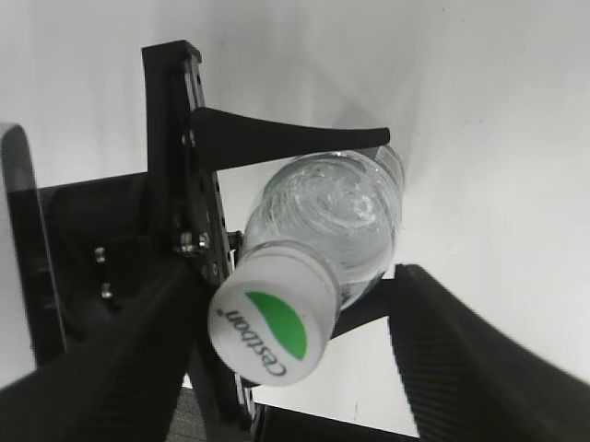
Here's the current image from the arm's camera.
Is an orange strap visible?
no
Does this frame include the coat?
no
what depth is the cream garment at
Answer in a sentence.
The camera can't see the cream garment from here.
